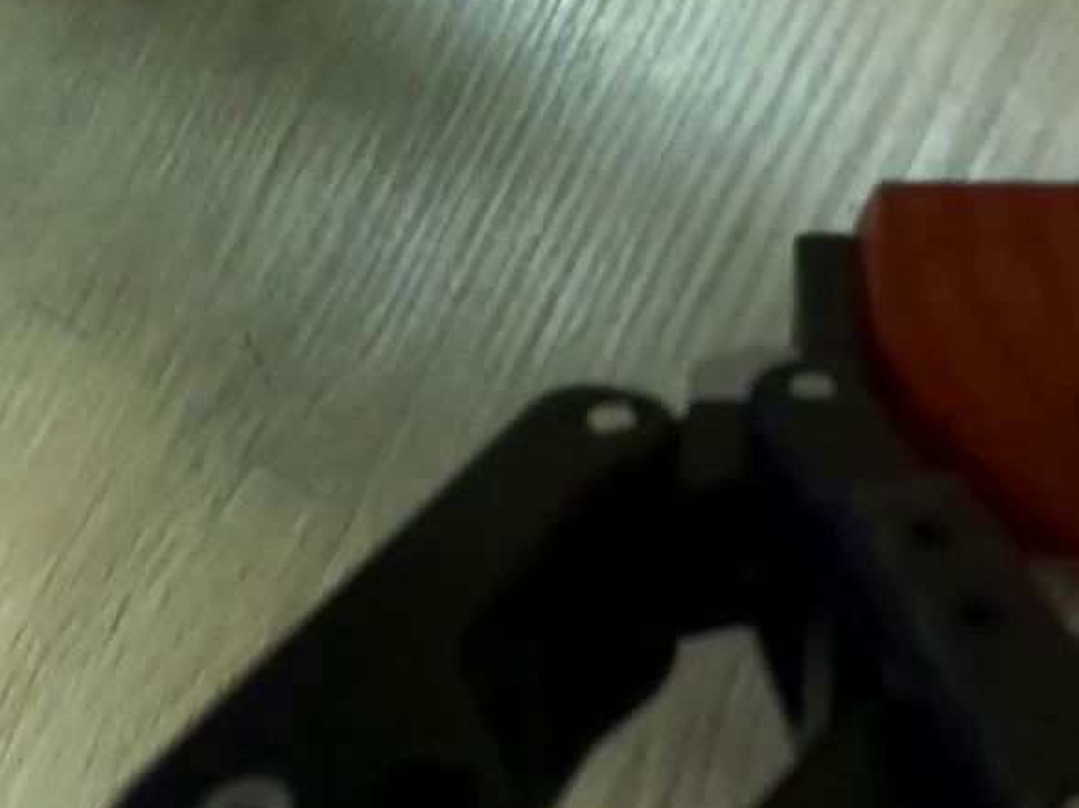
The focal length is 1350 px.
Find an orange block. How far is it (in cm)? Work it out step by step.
Pixel: (1067, 354)
Endpoints: (1055, 557), (1058, 183)
Span in pixels = √((1058 − 1055)² + (557 − 183)²) = 374 px
True span ≈ 4.0 cm
Depth = focal length × true span ÷ span in pixels = 1350 × 4.0 ÷ 374 = 14.4 cm
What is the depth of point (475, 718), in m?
0.09
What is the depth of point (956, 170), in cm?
19.6
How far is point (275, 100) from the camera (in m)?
0.24
